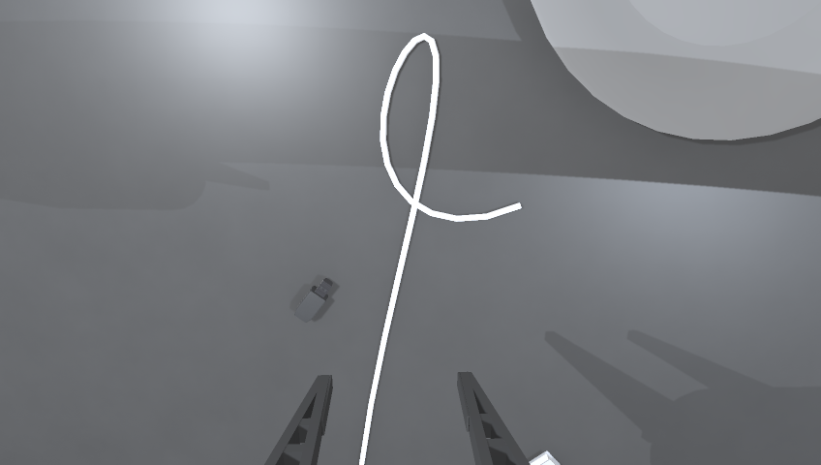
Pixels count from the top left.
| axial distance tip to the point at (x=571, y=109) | 18.7 centimeters |
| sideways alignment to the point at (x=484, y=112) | right 6.3 centimeters |
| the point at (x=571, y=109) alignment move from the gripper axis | right 12.1 centimeters, up 7.7 centimeters |
